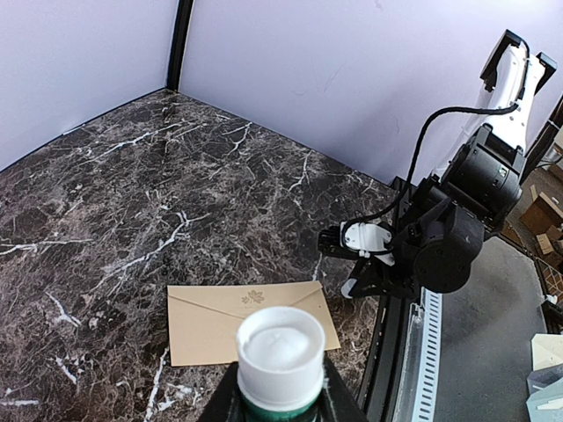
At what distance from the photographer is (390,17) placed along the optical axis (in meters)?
0.55

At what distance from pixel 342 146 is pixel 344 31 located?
1.000 ft

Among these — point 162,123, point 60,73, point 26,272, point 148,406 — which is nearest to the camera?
point 148,406

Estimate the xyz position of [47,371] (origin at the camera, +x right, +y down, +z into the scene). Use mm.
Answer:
(-255, 178, 239)

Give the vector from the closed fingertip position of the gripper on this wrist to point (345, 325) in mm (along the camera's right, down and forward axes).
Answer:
(99, 106, 309)

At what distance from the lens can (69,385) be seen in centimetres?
24.0

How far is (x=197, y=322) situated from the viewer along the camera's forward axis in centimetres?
34.3

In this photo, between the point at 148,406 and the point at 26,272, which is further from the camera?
the point at 26,272

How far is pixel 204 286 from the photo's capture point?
0.39m

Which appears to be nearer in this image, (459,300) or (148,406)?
(148,406)

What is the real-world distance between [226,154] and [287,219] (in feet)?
0.68

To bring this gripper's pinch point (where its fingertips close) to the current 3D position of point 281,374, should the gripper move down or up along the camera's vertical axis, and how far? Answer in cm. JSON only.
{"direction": "up", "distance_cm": 1.9}

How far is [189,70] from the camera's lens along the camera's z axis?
0.83 metres

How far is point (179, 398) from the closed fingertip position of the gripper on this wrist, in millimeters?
258

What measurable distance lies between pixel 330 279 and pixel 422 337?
0.18 metres

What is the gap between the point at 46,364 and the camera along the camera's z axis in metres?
0.24

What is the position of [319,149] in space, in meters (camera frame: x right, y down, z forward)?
(0.126, -0.176, 0.818)

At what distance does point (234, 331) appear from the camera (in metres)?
0.35

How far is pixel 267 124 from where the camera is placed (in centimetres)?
83.9

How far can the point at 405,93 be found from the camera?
64.1cm

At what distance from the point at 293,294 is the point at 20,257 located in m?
0.40

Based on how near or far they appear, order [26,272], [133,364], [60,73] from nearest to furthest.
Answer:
[133,364] < [26,272] < [60,73]

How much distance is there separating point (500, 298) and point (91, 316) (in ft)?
2.51

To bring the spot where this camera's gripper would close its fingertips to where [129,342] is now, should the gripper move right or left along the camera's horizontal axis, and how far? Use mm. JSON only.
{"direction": "left", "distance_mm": 171}

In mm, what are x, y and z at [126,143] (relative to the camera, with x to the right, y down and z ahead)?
(-307, -143, 566)

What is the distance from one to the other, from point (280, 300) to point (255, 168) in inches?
12.03

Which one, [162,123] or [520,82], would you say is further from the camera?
[162,123]
